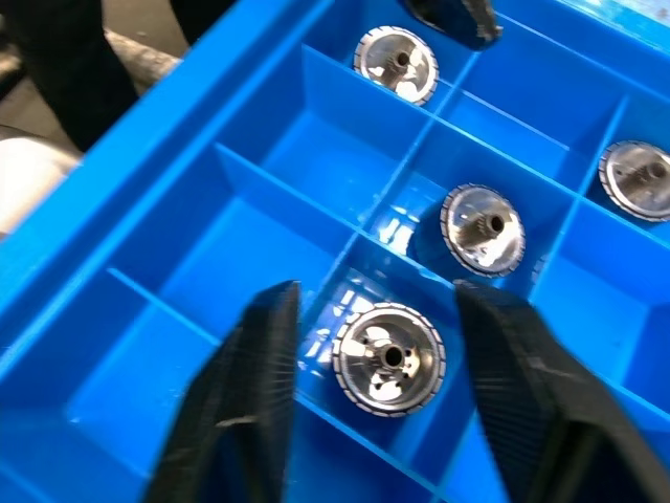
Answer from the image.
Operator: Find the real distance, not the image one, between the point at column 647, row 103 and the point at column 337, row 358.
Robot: 14.5 cm or so.
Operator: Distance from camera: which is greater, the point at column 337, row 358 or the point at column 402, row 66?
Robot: I think the point at column 402, row 66.
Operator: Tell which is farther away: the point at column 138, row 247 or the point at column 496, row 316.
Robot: the point at column 138, row 247
